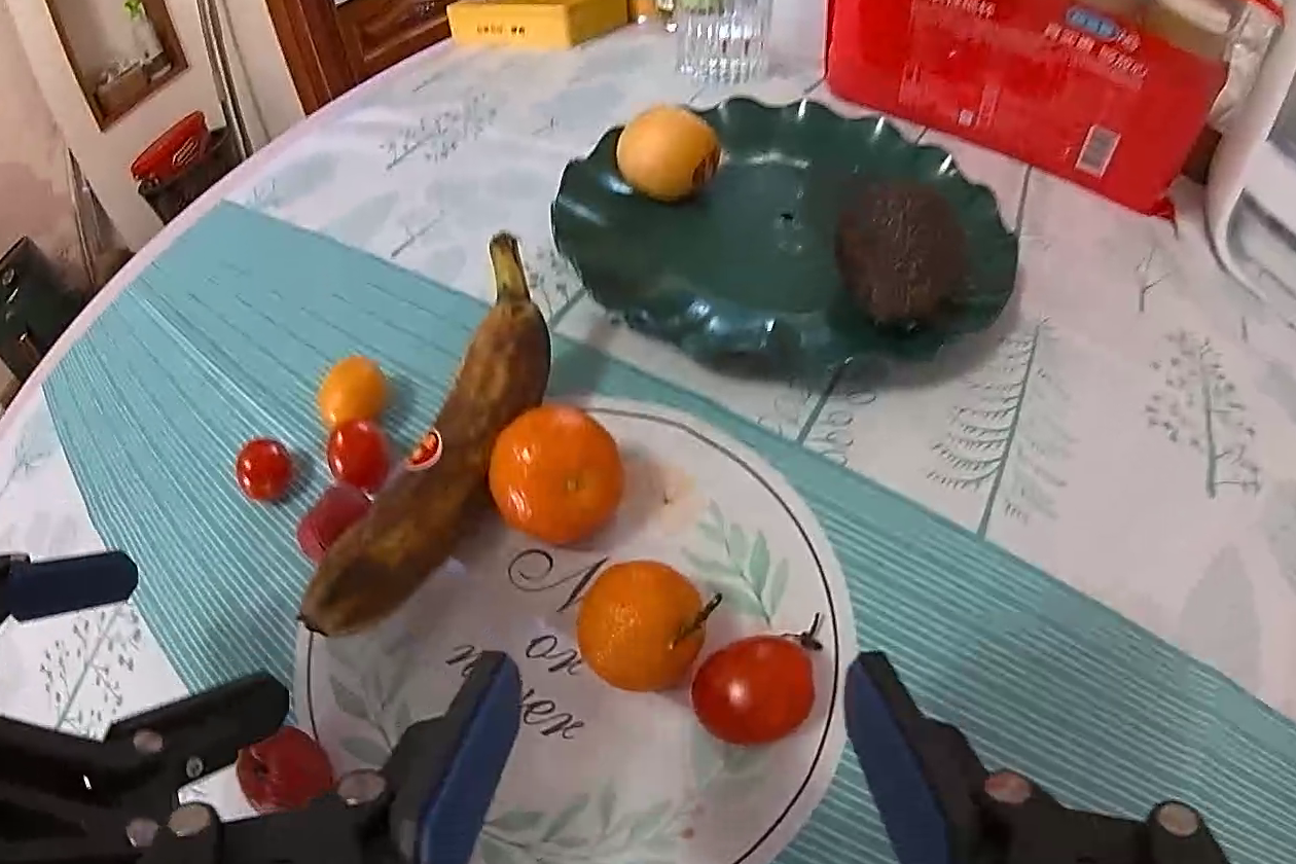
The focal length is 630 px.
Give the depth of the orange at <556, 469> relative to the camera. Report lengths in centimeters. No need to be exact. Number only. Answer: 20
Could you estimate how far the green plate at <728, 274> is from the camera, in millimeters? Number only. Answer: 291
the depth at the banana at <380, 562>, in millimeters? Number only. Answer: 185
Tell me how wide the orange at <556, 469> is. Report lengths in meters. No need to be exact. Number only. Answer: 0.05
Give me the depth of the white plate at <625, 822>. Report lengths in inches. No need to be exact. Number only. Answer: 7
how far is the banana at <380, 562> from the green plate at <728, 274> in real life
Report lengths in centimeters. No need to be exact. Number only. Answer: 21
